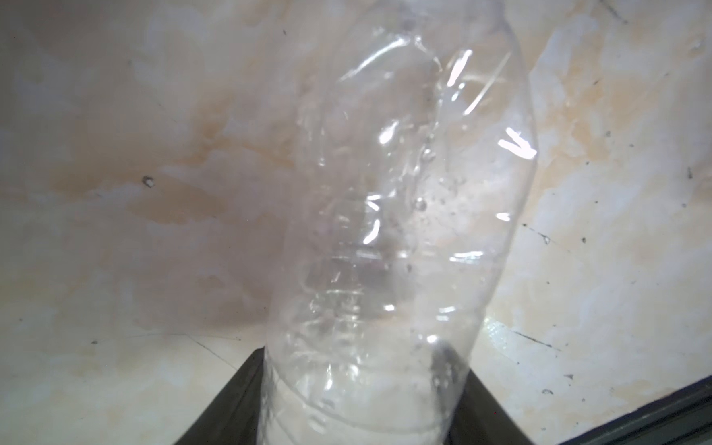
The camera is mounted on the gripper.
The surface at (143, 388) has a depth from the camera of 114 mm.
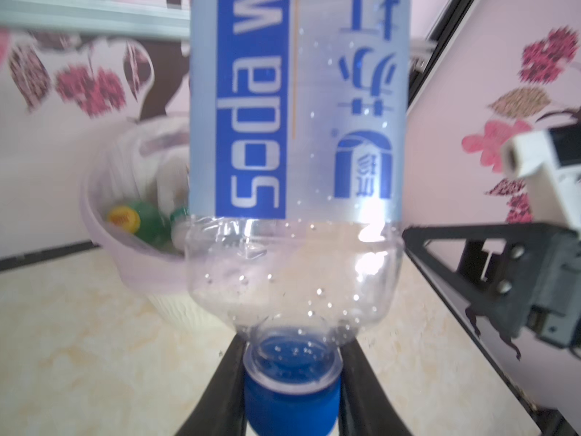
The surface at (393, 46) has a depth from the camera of 66 mm.
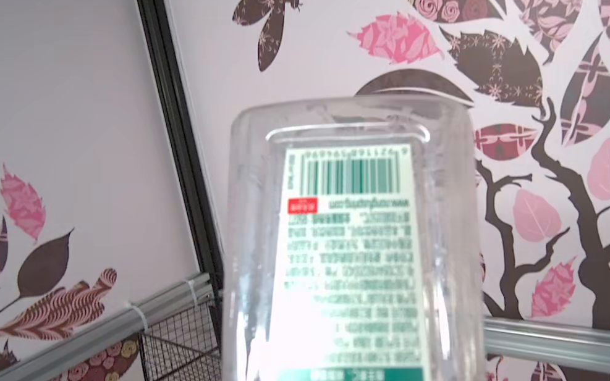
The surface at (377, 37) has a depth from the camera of 490 mm.
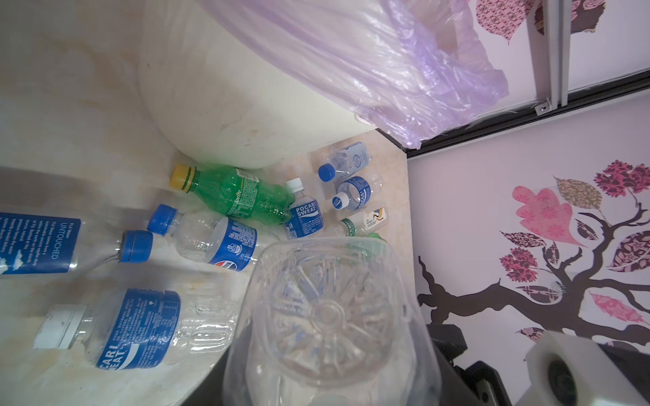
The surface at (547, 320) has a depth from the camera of 565 mm.
